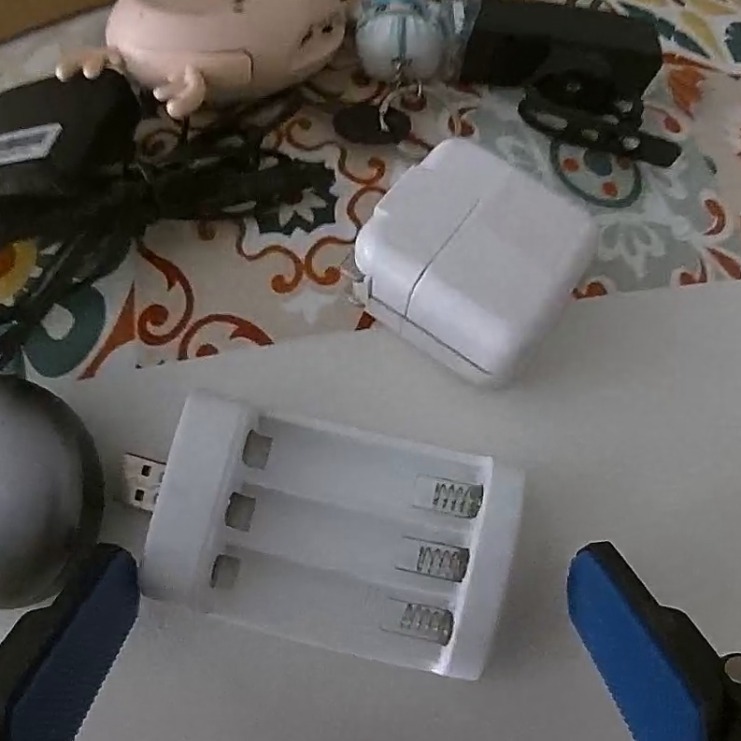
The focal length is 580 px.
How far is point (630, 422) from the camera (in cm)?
13.2
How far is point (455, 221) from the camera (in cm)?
11.6
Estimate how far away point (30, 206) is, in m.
0.12
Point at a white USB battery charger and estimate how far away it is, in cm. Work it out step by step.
Position in the image: (361, 543)
Endpoints: (289, 637), (337, 426)
Apparent size = √((337 − 289)² + (637 − 426)²) = 216 px
Actual size ≈ 4.6 cm
Depth = focal length × actual size ÷ apparent size = 580 × 4.6 ÷ 216 = 12.4 cm
